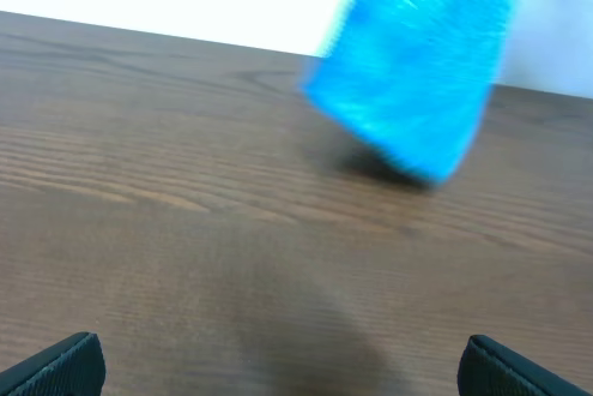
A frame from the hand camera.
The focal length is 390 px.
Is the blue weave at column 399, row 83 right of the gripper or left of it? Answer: For the blue weave at column 399, row 83, it's right.
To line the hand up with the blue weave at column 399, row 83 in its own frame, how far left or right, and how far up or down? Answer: Move the gripper 91 millimetres to the right and 34 millimetres up.
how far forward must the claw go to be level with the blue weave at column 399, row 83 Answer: Close to 236 millimetres.
